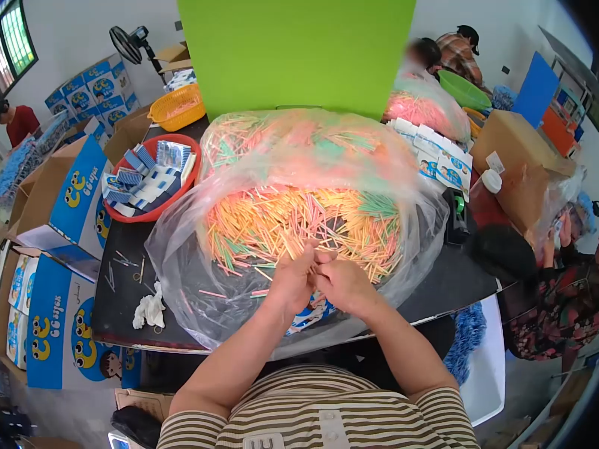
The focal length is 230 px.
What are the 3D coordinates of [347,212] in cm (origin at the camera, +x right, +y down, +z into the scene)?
(11.4, -2.9, 54.8)

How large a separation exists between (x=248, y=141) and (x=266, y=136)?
1.72 inches

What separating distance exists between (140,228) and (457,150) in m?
1.04

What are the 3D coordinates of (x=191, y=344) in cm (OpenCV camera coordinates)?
(-21.4, 24.4, 38.5)

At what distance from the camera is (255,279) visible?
467 millimetres

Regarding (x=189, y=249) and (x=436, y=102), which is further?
(x=436, y=102)

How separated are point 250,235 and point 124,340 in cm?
39.7

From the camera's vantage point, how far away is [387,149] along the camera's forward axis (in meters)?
0.54

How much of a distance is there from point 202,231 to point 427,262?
0.50 meters

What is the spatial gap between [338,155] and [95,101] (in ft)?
7.07

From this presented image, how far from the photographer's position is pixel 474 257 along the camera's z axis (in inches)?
19.98

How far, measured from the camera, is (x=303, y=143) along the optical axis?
0.52m

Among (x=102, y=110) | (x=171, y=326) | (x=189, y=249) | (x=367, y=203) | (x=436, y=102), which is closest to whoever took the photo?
(x=171, y=326)

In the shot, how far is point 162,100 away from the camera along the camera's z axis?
27.96 inches

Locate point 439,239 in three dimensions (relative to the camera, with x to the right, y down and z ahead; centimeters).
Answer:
(31.2, 3.2, 44.5)

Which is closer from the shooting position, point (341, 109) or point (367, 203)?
point (367, 203)

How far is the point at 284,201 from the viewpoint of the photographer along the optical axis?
0.53m

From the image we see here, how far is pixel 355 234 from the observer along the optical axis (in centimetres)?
51.9

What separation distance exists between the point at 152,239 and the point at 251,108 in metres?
0.51

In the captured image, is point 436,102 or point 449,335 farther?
point 436,102

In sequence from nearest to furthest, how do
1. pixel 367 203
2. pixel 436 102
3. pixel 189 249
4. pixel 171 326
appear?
pixel 171 326
pixel 189 249
pixel 367 203
pixel 436 102

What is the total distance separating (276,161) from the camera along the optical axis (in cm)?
49.0

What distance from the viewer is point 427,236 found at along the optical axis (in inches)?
18.65
